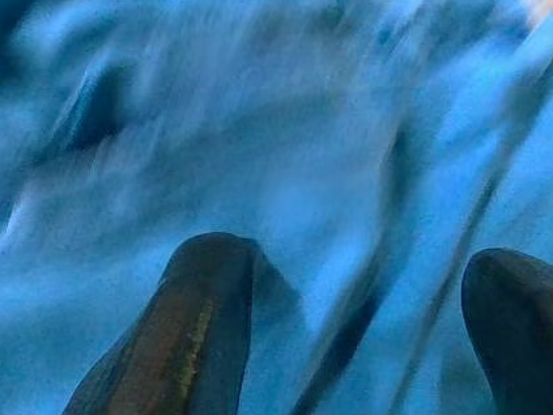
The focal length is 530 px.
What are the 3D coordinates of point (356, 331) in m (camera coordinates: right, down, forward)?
(0.017, 0.027, 0.111)

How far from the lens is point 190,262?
8.7 cm

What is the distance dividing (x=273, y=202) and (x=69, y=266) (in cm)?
4.3

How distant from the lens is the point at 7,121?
0.403 feet

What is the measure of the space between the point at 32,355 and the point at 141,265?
0.025 m

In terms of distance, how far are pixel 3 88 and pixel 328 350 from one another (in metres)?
0.093

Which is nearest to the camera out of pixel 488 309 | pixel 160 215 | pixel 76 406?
pixel 76 406

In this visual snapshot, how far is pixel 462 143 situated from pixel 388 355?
0.212ft

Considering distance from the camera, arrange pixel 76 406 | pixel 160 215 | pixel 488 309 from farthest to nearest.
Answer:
pixel 160 215, pixel 488 309, pixel 76 406

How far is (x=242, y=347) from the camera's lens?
0.287 ft

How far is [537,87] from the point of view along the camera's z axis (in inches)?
6.41

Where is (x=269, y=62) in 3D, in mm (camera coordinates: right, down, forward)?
(-1, -36, 135)

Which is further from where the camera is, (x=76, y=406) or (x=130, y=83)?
(x=130, y=83)

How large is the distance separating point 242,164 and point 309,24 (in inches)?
1.95

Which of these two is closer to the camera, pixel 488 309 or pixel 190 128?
pixel 488 309

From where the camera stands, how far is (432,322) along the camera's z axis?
0.389ft

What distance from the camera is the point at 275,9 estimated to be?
144 mm

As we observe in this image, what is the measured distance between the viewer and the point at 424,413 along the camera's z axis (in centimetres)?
11.2

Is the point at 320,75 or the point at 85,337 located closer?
the point at 85,337

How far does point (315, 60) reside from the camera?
14.0cm

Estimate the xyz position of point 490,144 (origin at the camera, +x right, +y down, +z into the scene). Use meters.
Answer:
(0.060, -0.018, 0.146)

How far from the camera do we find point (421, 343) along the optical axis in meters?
0.116

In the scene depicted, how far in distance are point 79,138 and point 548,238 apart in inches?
4.99
